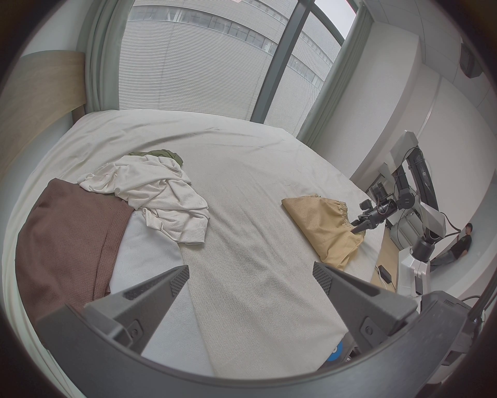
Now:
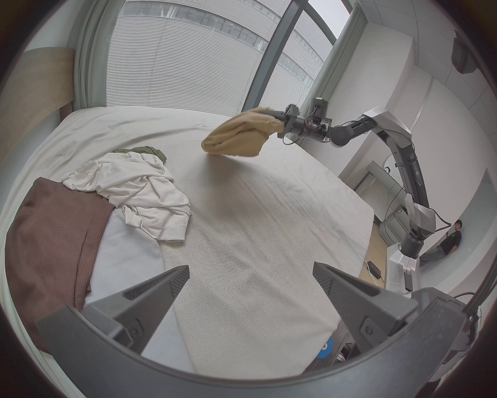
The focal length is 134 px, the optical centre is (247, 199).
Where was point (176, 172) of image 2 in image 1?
[193, 176]
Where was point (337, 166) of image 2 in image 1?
[349, 168]
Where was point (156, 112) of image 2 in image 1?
[169, 115]
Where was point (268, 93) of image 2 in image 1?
[279, 95]
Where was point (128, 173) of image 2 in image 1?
[147, 176]
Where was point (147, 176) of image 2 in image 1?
[167, 180]
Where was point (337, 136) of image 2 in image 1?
moved
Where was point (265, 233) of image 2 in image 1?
[281, 236]
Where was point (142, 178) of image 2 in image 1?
[162, 181]
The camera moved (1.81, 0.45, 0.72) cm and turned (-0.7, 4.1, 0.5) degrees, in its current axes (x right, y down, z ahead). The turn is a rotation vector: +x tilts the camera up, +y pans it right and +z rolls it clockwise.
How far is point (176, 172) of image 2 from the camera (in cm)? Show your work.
In image 1: (193, 176)
Lens distortion: too large to triangulate
Depth by eye ~ 34.8 cm
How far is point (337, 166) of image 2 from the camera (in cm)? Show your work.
In image 1: (349, 168)
Lens distortion: too large to triangulate
Depth by eye ~ 170.1 cm
